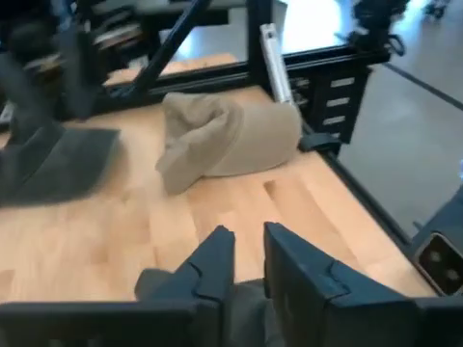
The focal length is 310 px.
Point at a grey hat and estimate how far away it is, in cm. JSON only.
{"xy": [32, 169], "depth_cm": 38.0}
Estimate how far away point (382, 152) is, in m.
1.777
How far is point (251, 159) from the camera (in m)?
0.397
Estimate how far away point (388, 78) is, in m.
2.448
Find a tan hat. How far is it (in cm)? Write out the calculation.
Position in the image: (229, 137)
Edges: (165, 143), (297, 146)
Span in pixels = sqrt((297 - 165)^2 + (146 - 143)^2) = 132 px
Physical span: about 18.2 cm
Depth = focal length * physical span / span in pixels = 310 * 18.2 / 132 = 42.7 cm
